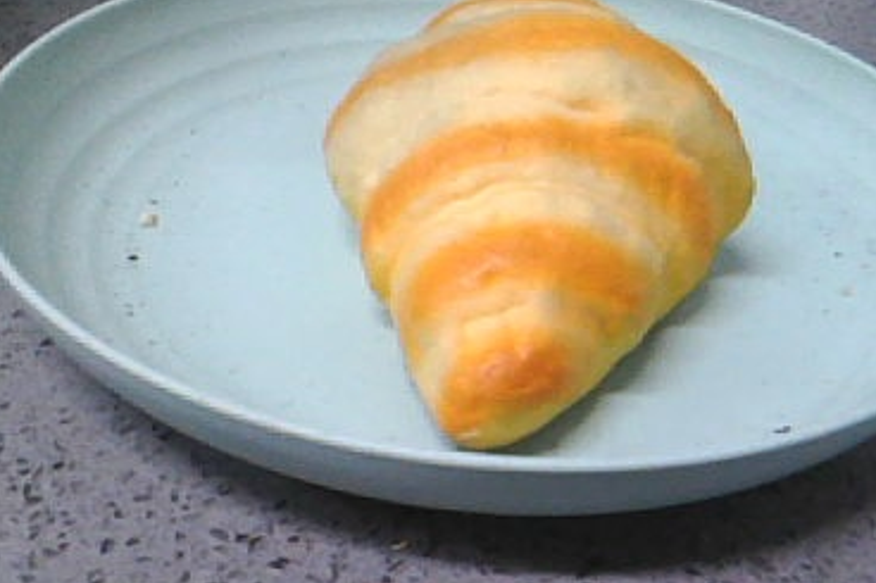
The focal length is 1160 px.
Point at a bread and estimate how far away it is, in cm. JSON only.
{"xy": [536, 191], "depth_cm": 20.4}
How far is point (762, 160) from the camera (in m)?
0.29
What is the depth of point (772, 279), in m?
0.25
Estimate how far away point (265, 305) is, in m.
0.23
